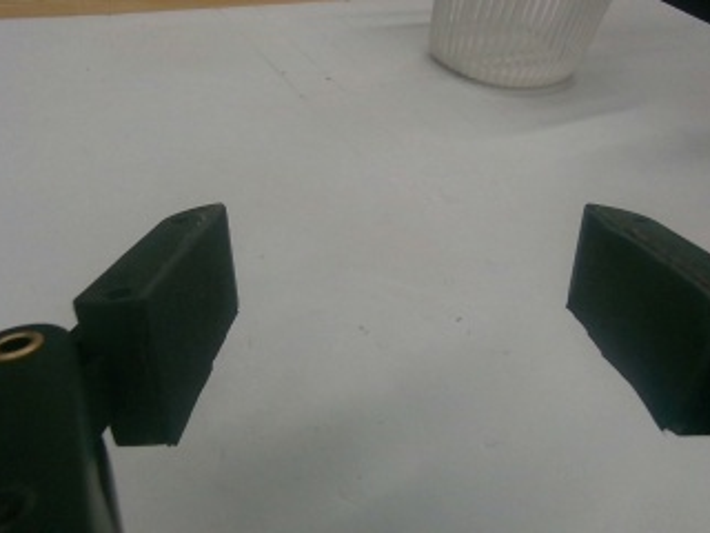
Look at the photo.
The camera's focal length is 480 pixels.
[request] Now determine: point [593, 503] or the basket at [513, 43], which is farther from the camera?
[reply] the basket at [513, 43]
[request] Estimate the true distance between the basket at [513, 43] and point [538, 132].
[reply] 6.5 centimeters
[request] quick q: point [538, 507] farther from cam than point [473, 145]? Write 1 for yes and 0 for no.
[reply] 0
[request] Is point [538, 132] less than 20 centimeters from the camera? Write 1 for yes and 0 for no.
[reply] 0
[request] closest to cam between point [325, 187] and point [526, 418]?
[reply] point [526, 418]
